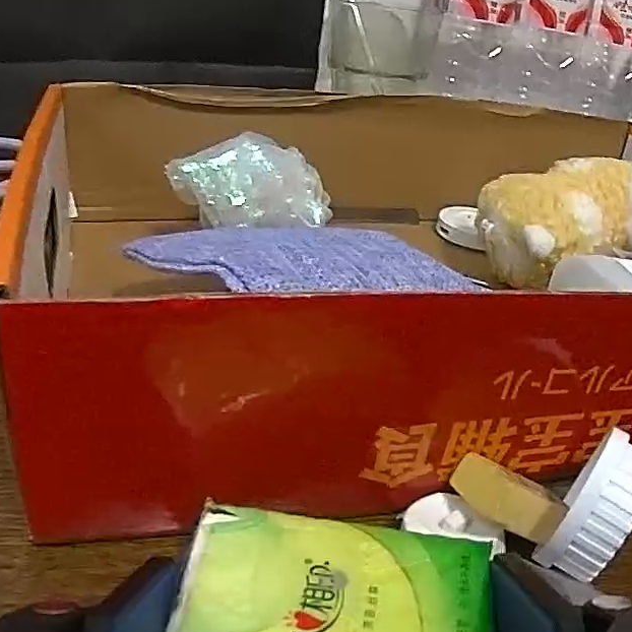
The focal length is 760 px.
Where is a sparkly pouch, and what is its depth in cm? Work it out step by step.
Location: (247, 181)
Opposite edges: (168, 179), (320, 179)
Size in pixels = 320 - 168 = 152 px
Real size ≈ 6.9 cm
Depth = focal length * real size / size in pixels = 760 * 6.9 / 152 = 34.5 cm
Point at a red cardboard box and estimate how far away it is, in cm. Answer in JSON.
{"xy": [340, 373], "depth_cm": 17.7}
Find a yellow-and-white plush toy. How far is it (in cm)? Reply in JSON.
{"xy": [624, 205], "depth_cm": 33.1}
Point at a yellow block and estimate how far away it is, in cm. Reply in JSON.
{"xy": [508, 495], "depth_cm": 19.3}
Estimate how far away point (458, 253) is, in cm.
38.0
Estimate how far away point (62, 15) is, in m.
0.41
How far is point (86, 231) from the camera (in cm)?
35.3
